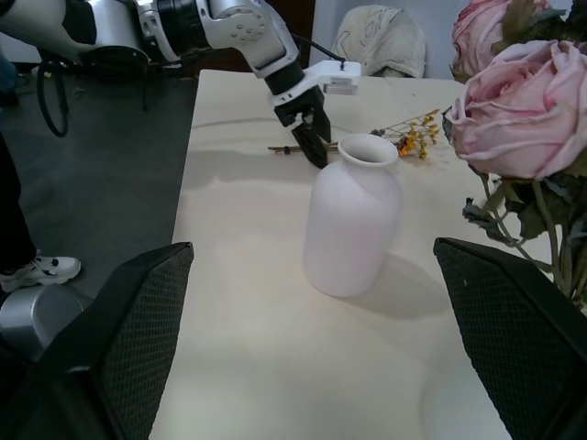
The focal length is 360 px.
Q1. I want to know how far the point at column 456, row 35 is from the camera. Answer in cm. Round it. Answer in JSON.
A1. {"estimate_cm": 19}

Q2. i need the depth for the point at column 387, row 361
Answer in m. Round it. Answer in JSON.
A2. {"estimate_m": 0.29}

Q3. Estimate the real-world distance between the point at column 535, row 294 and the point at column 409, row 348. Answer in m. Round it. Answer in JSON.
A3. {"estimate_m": 0.26}

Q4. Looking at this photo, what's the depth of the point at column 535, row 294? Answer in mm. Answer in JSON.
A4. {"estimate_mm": 66}

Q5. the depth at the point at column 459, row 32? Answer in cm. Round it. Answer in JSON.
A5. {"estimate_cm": 18}

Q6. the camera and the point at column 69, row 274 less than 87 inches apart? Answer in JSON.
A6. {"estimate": true}

